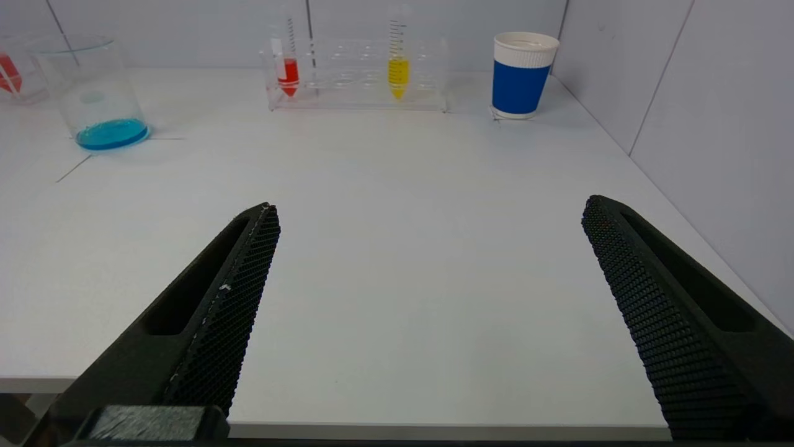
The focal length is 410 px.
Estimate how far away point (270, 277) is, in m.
0.297
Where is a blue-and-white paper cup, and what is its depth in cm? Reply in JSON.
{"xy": [525, 50], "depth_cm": 46.2}
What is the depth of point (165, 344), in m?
0.073
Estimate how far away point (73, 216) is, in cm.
35.4
